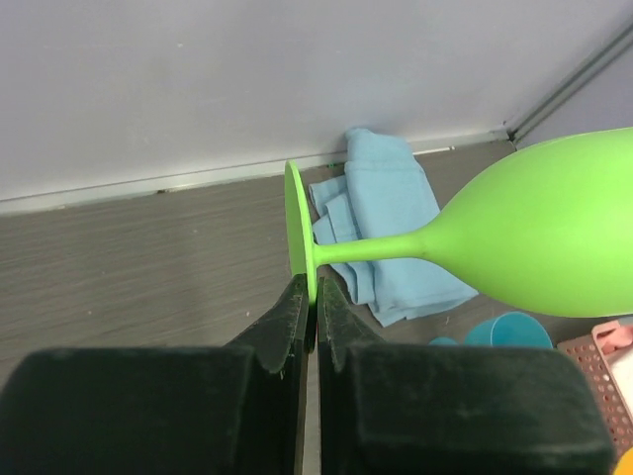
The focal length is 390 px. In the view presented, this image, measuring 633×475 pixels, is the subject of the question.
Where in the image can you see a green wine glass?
(554, 223)

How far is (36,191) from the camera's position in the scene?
0.54 metres

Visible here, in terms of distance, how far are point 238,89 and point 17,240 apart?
0.35m

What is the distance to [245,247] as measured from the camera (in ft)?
1.92

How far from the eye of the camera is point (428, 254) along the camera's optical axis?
0.15 m

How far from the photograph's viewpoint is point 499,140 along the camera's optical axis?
2.754ft

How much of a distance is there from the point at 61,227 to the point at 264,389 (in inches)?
23.42

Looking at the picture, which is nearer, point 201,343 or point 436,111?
point 201,343

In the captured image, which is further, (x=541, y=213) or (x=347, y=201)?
(x=347, y=201)

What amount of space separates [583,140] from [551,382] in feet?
0.49

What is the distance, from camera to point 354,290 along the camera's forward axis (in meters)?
0.57

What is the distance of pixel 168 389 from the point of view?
0.03m

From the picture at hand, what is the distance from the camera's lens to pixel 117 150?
20.57 inches

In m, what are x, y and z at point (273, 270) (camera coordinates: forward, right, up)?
(0.582, -0.065, -0.047)

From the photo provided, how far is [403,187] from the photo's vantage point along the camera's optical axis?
0.62m

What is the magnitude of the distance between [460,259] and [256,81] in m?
0.42

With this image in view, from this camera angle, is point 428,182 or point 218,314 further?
point 428,182

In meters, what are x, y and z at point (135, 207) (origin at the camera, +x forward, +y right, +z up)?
(0.565, -0.264, 0.047)
